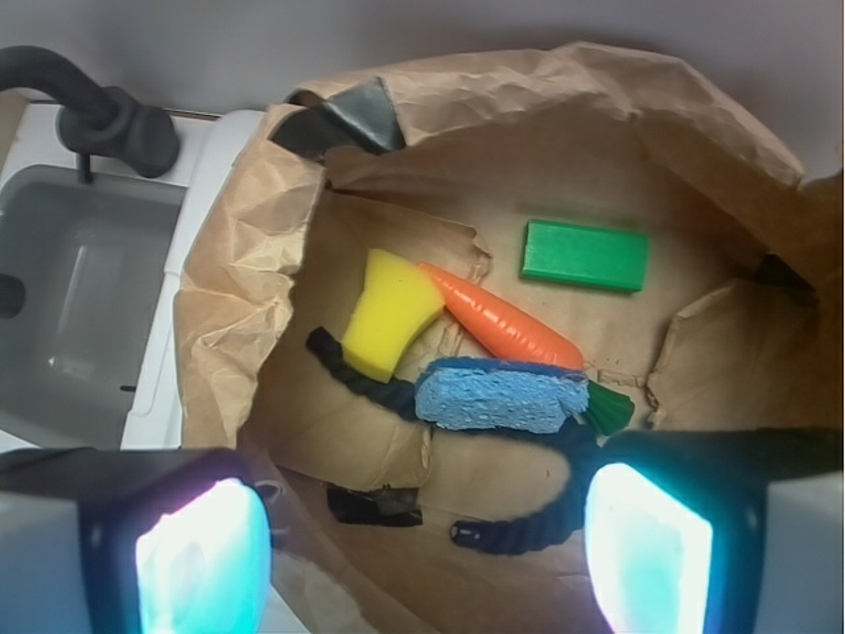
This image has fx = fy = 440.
Prompt: The blue sponge or the green block, farther from camera?
Response: That's the green block.

Prompt: How long is the green block please?
Response: Roughly 63 mm at its longest.

Prompt: Can I get the width of the green block?
Response: My estimate is 31 mm.

Prompt: What distance separates the orange carrot from the camera?
Response: Roughly 212 mm from the viewpoint.

